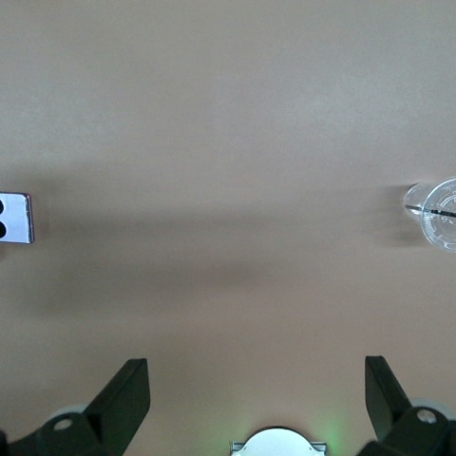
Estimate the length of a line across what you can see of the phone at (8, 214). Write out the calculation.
True span ≈ 8.5 cm
Edges: (8, 192), (8, 241)
Span in the image = 241 − 192 = 49 px
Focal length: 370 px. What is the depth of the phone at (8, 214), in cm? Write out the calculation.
Depth = focal length × true span ÷ span in the image = 370 × 8.5 ÷ 49 = 64.2 cm
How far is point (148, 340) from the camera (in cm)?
67.0
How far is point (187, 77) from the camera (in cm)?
57.8
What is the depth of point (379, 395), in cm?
12.6
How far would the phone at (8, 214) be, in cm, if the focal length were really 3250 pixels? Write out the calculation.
Depth = focal length × true span ÷ span in the image = 3250 × 8.5 ÷ 49 = 563.8 cm
